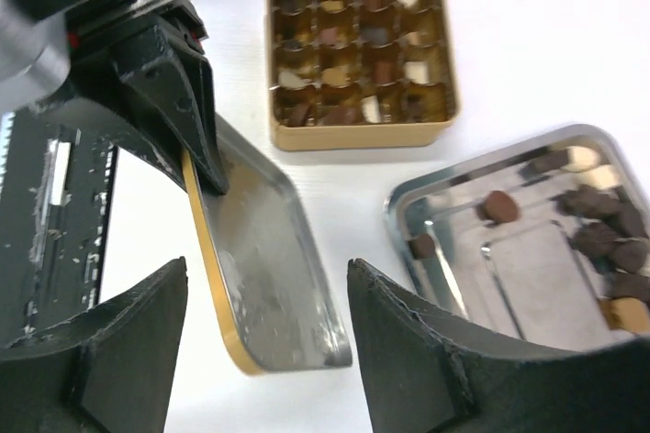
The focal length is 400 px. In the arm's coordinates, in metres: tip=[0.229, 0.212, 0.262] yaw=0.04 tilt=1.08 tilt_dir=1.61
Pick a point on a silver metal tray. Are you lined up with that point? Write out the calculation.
Silver metal tray: at (506, 275)
Spot straight below the gripper: (268, 279)
Gap right in the image ≈ 0.240 m
Gap up in the image ≈ 0.010 m
Image right, in the arm's axes = (cos(yaw), sin(yaw)) = (cos(0.04), sin(0.04)) = (0.999, 0.040)
Image up, in the arm's axes = (-sin(yaw), cos(yaw)) = (-0.040, 0.999)
Move = gap right · image right + gap up · image up = 0.240 · (0.999, 0.040) + 0.010 · (-0.040, 0.999) = (0.239, 0.020) m
Goal = tip + move = (0.229, 0.212) + (0.239, 0.020) = (0.468, 0.232) m
Length of the move = √(0.239² + 0.020²) = 0.240 m
Lined up (within 0.02 m)? 0.240 ≥ 0.02, so no
